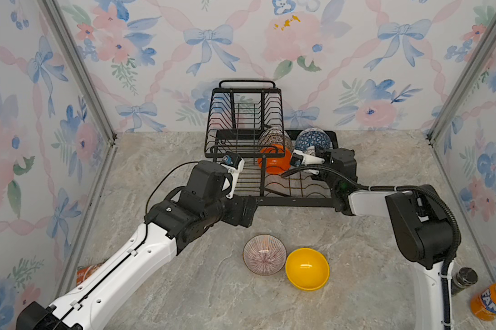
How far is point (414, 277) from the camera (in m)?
0.63
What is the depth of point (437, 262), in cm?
60.7
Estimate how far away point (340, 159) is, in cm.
84.3
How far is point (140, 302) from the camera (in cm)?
85.7
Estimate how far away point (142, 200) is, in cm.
105.5
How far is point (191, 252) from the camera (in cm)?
94.2
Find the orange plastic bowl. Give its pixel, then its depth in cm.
(273, 150), 83.7 cm
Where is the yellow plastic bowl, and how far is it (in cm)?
(308, 268), 88.0 cm
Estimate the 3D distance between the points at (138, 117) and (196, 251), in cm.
55.0
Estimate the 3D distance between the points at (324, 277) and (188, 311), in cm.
35.1
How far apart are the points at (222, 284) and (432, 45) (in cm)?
91.8
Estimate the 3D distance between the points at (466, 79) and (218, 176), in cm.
90.1
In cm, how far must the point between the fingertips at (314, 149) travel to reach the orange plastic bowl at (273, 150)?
26.6
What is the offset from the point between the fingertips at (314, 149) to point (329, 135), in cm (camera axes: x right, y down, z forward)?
5.9, -4.8, 5.3
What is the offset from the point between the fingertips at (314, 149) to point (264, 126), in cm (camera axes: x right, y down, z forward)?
-15.5, -8.2, 7.2
